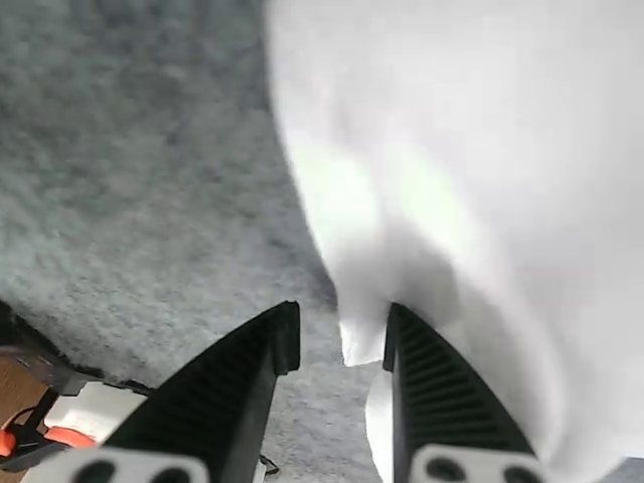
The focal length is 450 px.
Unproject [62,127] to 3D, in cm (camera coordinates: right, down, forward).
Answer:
(-6.1, -2.6, 10.3)

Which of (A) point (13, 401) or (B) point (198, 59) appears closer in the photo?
(B) point (198, 59)

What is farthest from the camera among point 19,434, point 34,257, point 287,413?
point 19,434

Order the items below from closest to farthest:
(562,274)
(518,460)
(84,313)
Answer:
(518,460), (562,274), (84,313)

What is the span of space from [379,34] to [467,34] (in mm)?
14

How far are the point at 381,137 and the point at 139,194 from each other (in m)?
0.064

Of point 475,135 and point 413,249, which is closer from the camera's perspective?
point 475,135

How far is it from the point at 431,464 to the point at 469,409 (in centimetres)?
1.8

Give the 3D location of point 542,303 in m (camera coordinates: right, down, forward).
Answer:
(0.051, 0.015, 0.110)

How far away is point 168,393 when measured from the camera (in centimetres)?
9.1

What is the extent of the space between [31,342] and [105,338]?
0.133 ft

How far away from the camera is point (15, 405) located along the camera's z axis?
0.232 m

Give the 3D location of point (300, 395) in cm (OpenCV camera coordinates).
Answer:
(-1.2, 6.0, 17.6)

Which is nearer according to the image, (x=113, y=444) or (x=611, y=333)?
(x=113, y=444)

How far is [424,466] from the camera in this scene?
0.073m

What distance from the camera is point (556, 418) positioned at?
142 mm

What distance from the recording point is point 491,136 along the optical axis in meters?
0.082

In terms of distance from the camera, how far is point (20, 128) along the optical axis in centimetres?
10.6

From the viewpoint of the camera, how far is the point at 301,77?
3.22 inches

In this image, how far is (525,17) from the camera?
67mm

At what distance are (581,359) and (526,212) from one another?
0.179ft

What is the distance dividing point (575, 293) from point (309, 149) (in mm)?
69

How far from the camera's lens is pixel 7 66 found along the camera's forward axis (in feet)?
0.309
